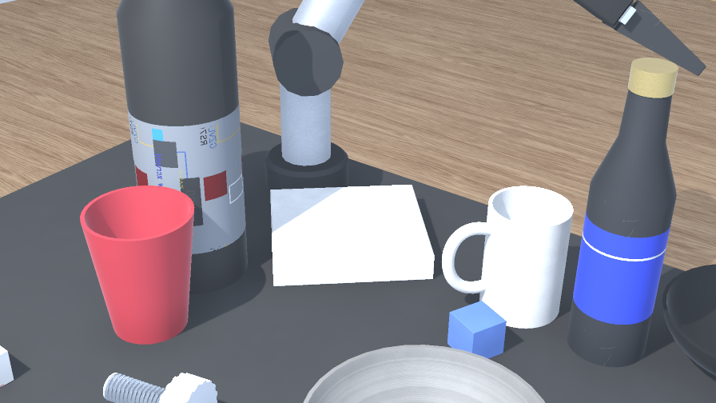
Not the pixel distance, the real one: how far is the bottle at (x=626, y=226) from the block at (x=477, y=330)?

Roughly 13.4 centimetres.

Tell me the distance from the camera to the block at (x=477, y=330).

Roughly 68.9 centimetres.

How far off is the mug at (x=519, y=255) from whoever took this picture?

Roughly 71.2 centimetres.

